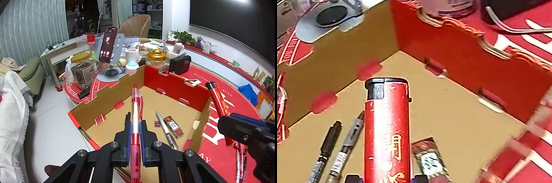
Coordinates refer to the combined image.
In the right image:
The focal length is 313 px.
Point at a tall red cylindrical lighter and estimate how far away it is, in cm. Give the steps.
Location: (388, 162)
Opposite edges: (364, 168), (410, 168)
Size in pixels = 410 - 364 = 46 px
Actual size ≈ 1.9 cm
Depth = focal length * actual size / size in pixels = 313 * 1.9 / 46 = 12.9 cm
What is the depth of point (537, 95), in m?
0.29
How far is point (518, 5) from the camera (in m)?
0.46
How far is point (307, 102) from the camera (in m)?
0.39
